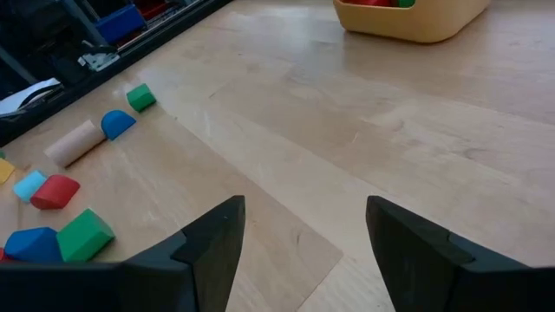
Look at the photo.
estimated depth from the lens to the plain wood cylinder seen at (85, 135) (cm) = 33.9
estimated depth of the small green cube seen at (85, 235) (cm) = 21.0
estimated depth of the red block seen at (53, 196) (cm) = 27.9
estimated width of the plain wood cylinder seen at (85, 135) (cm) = 2.9
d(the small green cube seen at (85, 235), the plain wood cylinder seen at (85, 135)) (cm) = 17.8
